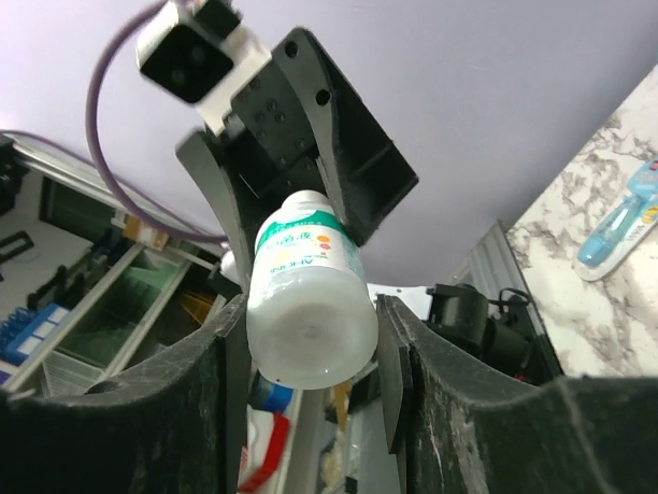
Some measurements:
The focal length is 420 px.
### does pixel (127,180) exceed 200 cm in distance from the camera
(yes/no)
no

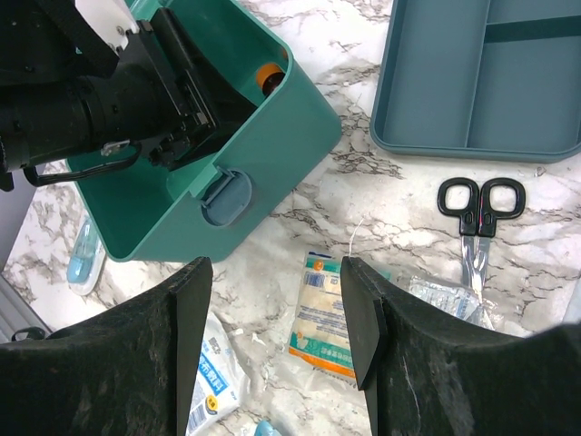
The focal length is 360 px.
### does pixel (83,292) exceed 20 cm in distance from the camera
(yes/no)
yes

